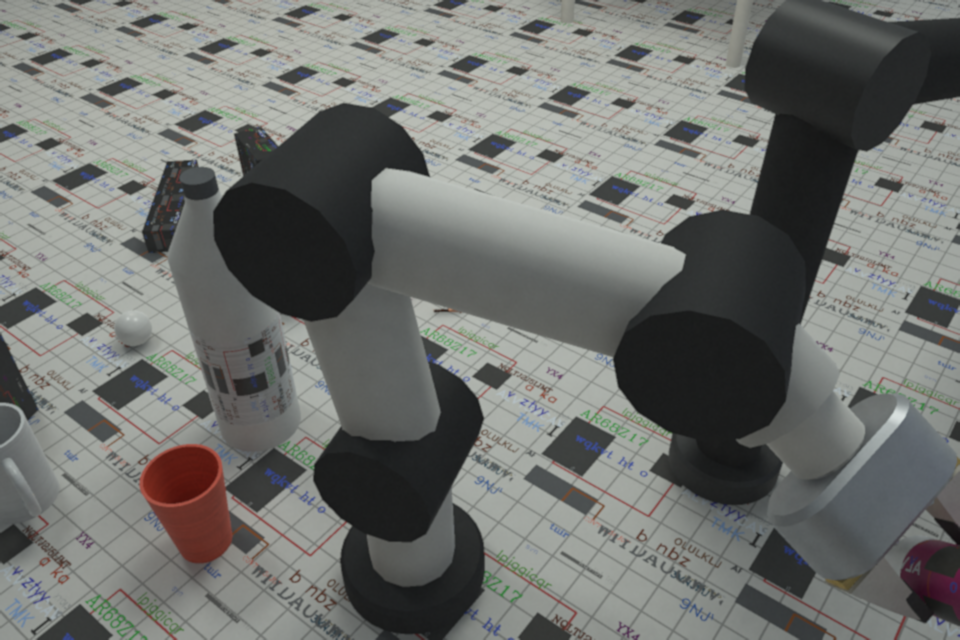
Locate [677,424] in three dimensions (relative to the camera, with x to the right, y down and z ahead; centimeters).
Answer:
(12.1, 6.4, 52.2)

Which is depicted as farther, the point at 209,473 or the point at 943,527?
the point at 209,473

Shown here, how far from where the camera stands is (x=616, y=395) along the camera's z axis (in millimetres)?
966

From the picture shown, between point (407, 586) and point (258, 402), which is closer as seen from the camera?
point (407, 586)

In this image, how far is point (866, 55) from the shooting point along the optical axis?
22.19 inches

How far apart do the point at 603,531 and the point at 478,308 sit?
38.6 cm

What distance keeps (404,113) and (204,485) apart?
34.46 inches

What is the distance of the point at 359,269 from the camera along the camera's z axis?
50.3cm

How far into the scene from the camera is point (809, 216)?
65.7cm

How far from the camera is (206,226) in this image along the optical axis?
0.749m

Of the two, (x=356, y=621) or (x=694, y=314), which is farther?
(x=356, y=621)

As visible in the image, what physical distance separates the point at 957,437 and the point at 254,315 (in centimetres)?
74.3

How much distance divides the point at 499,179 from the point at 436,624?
76.4 centimetres

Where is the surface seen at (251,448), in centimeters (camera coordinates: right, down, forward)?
(-24.3, 13.6, 90.5)

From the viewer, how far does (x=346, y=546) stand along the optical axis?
2.541ft

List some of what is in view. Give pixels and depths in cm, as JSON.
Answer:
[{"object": "ball", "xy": [133, 328], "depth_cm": 101.2}, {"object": "box", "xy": [166, 207], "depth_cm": 120.9}]

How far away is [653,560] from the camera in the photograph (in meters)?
0.800

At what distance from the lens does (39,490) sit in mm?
837
